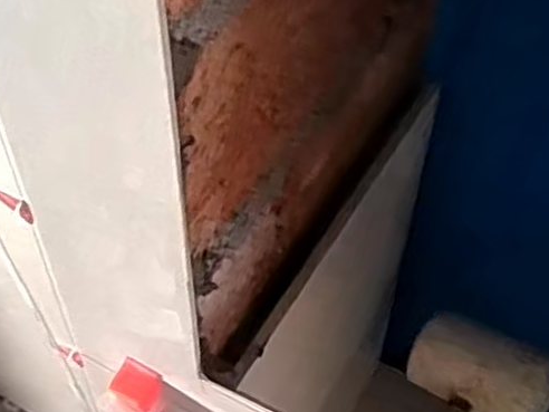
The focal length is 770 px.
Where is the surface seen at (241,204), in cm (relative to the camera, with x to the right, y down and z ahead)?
(-1.6, 0.0, 35.4)

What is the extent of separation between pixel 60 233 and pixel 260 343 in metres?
0.134

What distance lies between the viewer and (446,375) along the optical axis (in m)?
0.611

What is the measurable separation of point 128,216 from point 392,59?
10.30 inches

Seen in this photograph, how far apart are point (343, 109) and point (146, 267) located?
185 mm

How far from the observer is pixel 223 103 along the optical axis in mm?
294

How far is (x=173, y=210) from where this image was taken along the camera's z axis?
0.844 feet

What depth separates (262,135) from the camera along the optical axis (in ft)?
1.134

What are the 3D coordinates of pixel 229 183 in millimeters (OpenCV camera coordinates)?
(-20, -9, 330)

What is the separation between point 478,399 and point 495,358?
0.117 ft

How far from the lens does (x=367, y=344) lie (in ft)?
2.276

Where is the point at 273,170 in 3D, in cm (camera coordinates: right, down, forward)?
(-0.2, -1.6, 37.4)

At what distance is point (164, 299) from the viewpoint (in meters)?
0.307

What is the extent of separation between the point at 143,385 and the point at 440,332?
1.030 ft

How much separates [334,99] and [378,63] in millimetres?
67

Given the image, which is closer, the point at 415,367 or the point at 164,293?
the point at 164,293

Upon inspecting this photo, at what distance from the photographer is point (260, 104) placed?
331 mm

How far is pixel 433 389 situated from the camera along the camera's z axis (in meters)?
0.619

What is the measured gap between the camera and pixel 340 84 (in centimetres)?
42.0
